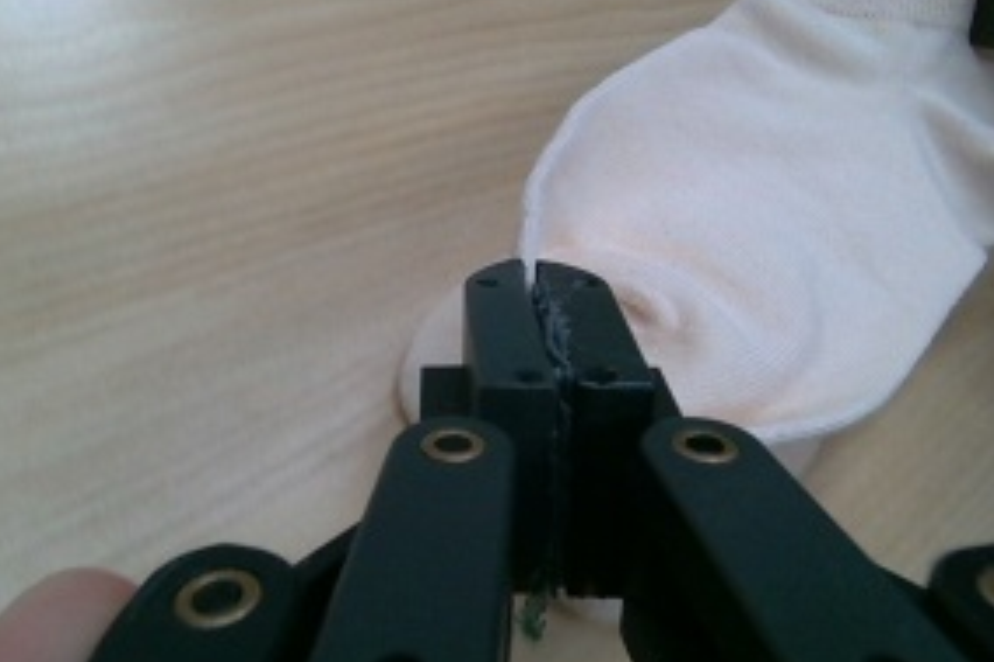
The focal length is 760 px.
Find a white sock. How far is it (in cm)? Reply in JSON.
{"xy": [785, 176], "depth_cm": 16.3}
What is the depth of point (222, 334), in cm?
15.1
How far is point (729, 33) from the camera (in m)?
0.177
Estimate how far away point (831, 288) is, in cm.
14.5
